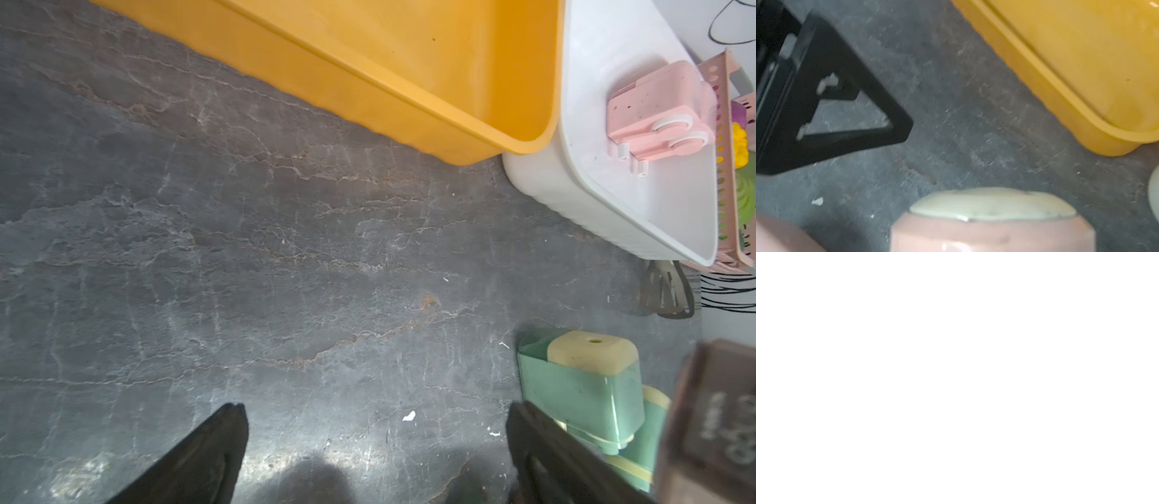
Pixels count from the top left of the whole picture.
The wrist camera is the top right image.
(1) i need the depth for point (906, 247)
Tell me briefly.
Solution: Around 7 centimeters.
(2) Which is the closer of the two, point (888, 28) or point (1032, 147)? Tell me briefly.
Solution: Point (1032, 147) is closest.
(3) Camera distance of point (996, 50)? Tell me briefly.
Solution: Around 34 centimeters.
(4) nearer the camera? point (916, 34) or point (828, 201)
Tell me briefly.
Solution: Looks like point (828, 201).
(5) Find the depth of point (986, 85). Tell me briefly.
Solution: It's about 35 centimeters away.
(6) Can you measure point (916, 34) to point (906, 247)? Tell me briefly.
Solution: I get 35 centimeters.
